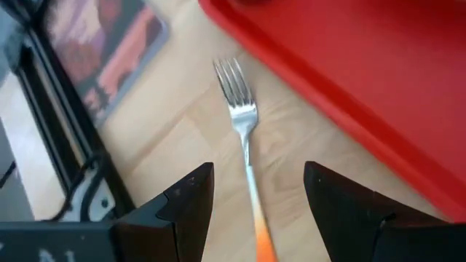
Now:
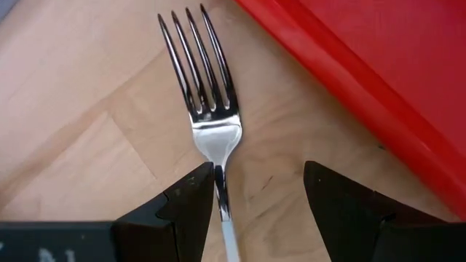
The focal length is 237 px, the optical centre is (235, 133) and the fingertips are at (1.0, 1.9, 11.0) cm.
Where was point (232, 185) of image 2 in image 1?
[252, 148]
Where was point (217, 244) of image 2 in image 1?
[243, 188]
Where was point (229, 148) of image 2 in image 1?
[250, 126]
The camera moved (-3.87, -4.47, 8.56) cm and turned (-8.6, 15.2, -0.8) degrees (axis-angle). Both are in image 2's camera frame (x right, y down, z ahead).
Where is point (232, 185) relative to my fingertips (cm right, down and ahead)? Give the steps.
In image 1: (252, 148)
Lens distortion: small
Without the rotation = (252, 148) rotated by (8.6, -15.2, 0.8) degrees = (188, 112)
Parallax in y = 112 - 185 = -73 px
Pixels from centre = 112 - 133 = -21 px
Depth = (focal length * move down - pixels from centre * move ahead) / parallax = (237 * (-4.47) - (-21) * 8.56) / (-73) = (-1059.39 - (-179.76)) / (-73) = -879.63 / (-73) = 12.0 cm
Right of the camera = (x - centre x) * depth / focal length = (232 - 235) * 12.0 / 237 = -0.2 cm
Down from the camera = (y - centre y) * depth / focal length = (185 - 133) * 12.0 / 237 = 2.6 cm
Offset = (right, down, depth) - fingertips = (-0.2, 2.6, 12.0) - (1.0, 1.9, 11.0) = (-1.2, 0.7, 1.0) cm
Between the fingers? maybe
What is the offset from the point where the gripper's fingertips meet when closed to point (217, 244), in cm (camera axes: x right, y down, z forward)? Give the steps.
In image 1: (243, 188)
Lens distortion: small
Without the rotation = (243, 188) rotated by (8.6, -15.2, 0.8) degrees = (179, 152)
Parallax in y = 152 - 244 = -92 px
Pixels from centre = 152 - 133 = 19 px
Depth = (focal length * move down - pixels from centre * move ahead) / parallax = (237 * (-4.47) - 19 * 8.56) / (-92) = (-1059.39 - 162.64) / (-92) = -1222.03 / (-92) = 13.3 cm
Right of the camera = (x - centre x) * depth / focal length = (217 - 235) * 13.3 / 237 = -1.0 cm
Down from the camera = (y - centre y) * depth / focal length = (244 - 133) * 13.3 / 237 = 6.2 cm
Offset = (right, down, depth) - fingertips = (-1.0, 6.2, 13.3) - (1.0, 1.9, 11.0) = (-2.0, 4.3, 2.3) cm
Between the fingers? no
